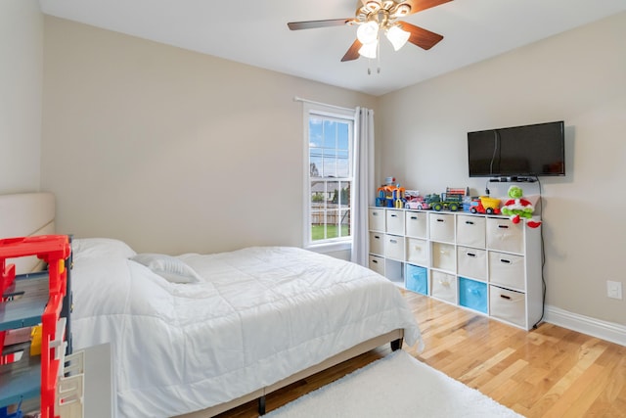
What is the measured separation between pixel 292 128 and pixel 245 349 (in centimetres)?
264

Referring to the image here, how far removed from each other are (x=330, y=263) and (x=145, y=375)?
1495 mm

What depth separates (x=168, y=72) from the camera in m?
2.76

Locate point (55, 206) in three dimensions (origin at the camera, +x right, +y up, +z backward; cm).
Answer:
(-207, 2, -231)

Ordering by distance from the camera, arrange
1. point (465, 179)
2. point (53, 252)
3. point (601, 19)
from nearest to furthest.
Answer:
point (53, 252) < point (601, 19) < point (465, 179)

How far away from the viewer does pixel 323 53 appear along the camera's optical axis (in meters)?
2.94

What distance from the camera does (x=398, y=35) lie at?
6.17 ft

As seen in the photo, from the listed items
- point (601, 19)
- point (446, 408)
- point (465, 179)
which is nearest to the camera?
point (446, 408)

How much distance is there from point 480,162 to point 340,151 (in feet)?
5.65

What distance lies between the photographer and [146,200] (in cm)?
267

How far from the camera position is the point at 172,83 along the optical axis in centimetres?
278

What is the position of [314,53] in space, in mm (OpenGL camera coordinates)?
(15, 1590, -2941)

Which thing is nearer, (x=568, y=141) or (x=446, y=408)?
(x=446, y=408)

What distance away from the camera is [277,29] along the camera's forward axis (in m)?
2.53

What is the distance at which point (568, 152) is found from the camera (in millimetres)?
2604

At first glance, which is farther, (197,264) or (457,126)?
(457,126)

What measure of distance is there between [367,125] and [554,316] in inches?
116

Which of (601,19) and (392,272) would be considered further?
(392,272)

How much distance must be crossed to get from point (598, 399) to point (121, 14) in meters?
4.23

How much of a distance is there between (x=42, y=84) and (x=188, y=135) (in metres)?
1.10

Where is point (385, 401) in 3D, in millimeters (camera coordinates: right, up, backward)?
(426, -1126, -1681)

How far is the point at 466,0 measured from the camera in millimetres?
2133

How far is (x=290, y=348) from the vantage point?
5.31 feet
